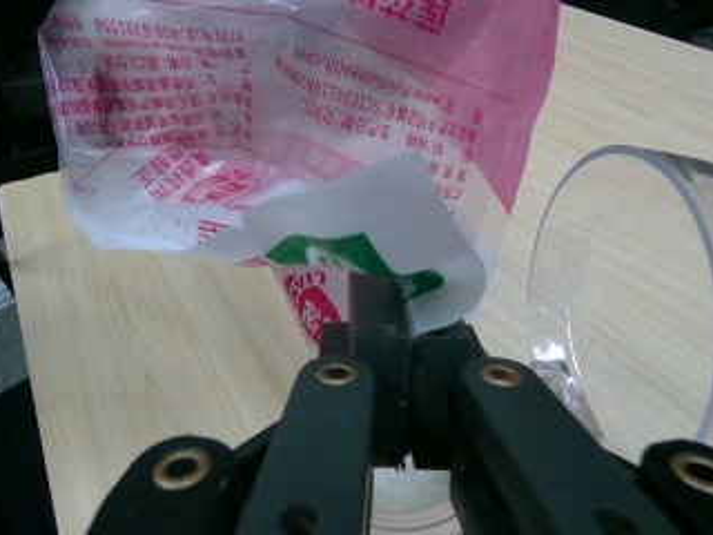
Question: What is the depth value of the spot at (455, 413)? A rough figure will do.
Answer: 8cm

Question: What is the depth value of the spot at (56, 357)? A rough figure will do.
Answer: 32cm

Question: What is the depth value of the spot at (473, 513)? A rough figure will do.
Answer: 7cm

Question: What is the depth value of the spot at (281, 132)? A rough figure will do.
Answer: 14cm

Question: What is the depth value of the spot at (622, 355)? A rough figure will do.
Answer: 26cm

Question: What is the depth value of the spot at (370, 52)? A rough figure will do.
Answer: 13cm

